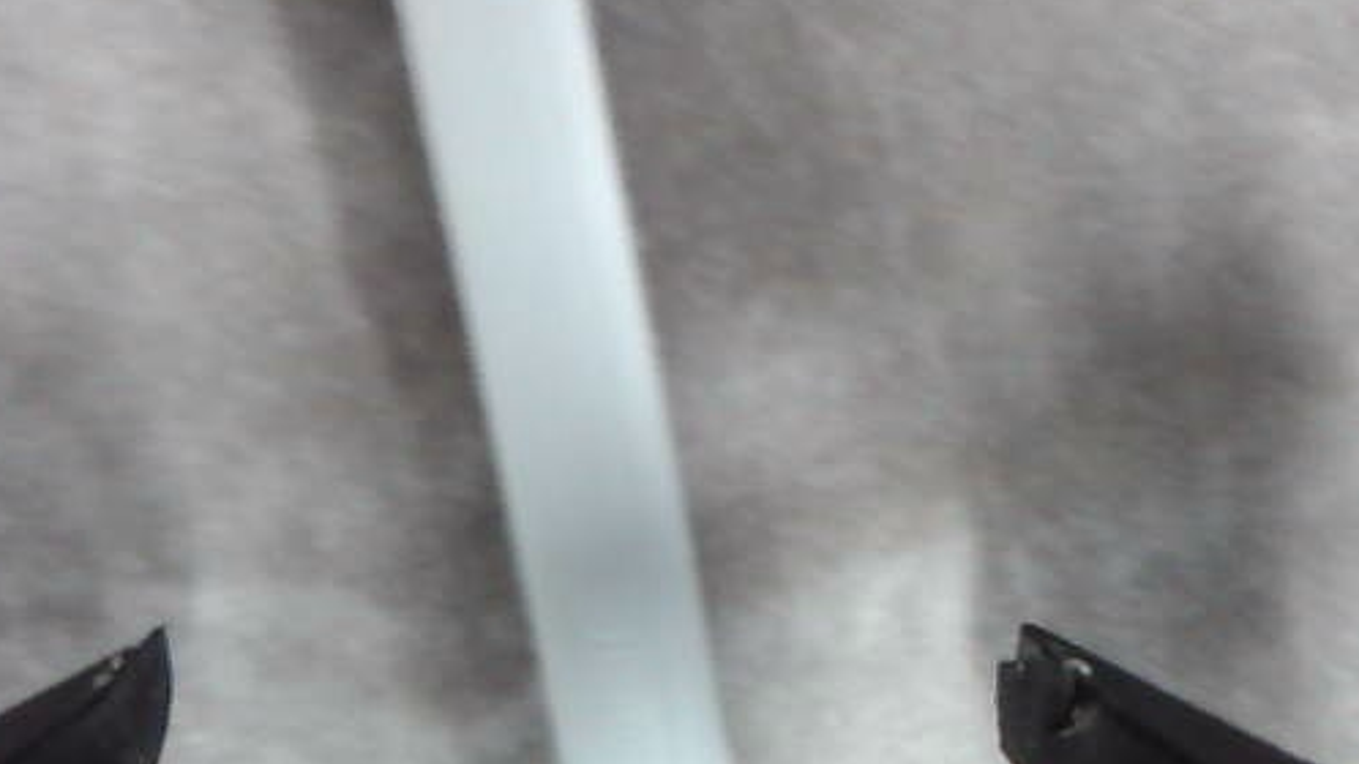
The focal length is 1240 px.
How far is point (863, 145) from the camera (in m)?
0.145
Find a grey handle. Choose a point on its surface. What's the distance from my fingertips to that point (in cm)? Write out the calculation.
Where the fingertips would meet: at (593, 672), depth ≈ 13.3 cm
Grey handle: at (533, 339), depth ≈ 13.0 cm
Forward = object depth − fingertip depth = 13.0 − 13.3 = -0.3 cm
Right of the fingertips ≈ -0.6 cm
Down from the fingertips ≈ -3.6 cm
Straight-line distance = √(forward² + right² + down²) = √((-0.3)² + (-0.6)² + (-3.6)²) = 3.7 cm
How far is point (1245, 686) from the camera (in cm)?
14.6
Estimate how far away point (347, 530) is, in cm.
14.4
